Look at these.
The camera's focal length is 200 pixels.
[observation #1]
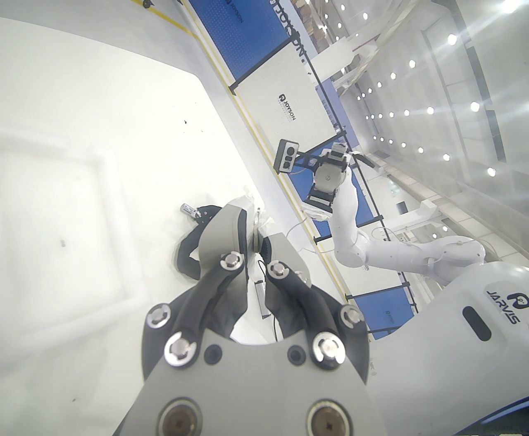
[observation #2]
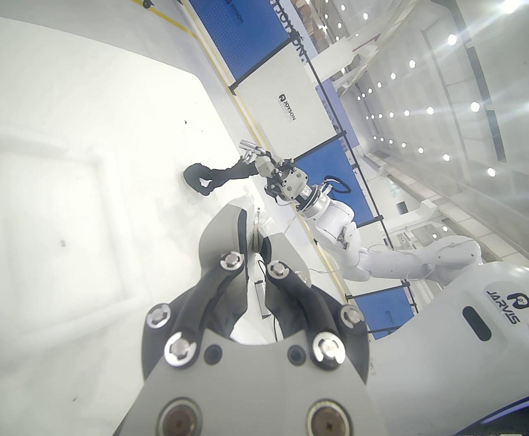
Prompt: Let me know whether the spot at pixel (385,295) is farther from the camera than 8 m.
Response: no

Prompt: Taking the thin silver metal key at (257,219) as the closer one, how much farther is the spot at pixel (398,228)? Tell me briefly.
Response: by 5.37 m

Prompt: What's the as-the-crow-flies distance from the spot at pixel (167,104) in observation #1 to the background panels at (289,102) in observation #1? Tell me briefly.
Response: 2.67 m or so.

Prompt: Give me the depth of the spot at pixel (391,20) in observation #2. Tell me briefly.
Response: Looks like 4.00 m.

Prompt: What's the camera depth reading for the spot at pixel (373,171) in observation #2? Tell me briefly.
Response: It's 6.43 m away.

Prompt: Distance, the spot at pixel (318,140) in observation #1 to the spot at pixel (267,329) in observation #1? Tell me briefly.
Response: That's roughly 2.56 m.

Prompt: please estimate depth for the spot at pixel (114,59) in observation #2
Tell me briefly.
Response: Depth: 0.42 m.

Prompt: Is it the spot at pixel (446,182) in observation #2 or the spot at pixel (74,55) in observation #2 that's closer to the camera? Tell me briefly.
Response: Closer: the spot at pixel (74,55) in observation #2

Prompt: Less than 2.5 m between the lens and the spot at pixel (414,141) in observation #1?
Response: no

